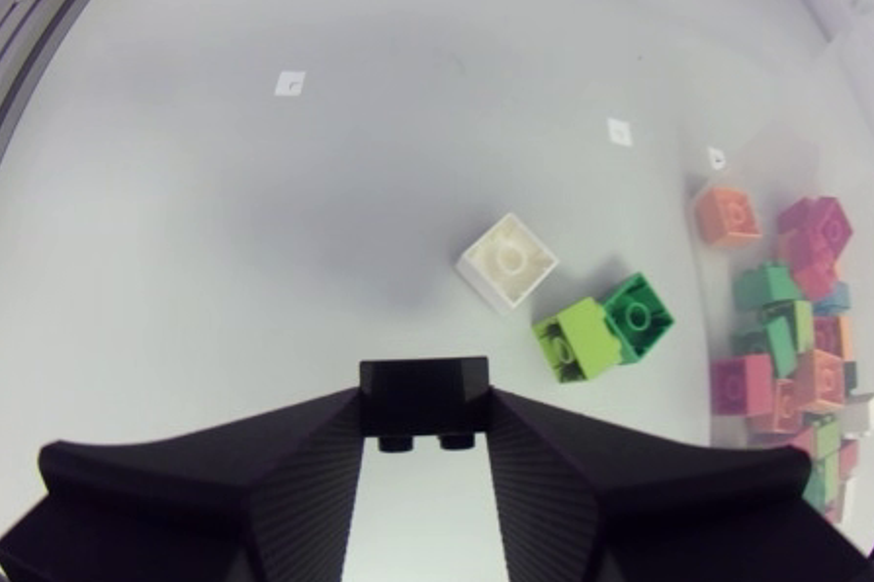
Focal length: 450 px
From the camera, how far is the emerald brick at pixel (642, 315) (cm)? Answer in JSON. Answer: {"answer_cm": 19.6}
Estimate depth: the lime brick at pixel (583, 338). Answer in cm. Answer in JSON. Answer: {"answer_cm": 17.6}
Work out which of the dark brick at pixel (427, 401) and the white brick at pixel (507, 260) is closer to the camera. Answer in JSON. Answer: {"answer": "dark brick"}
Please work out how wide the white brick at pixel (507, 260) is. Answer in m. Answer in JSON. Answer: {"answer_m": 0.036}
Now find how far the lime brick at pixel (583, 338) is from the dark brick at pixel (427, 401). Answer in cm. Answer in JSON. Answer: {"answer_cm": 9.9}
